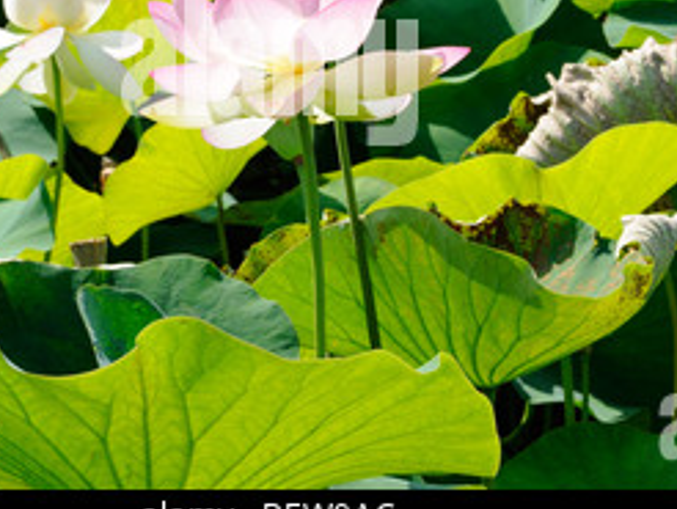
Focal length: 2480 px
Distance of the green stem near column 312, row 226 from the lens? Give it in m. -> 1.76
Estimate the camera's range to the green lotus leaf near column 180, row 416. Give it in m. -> 1.68
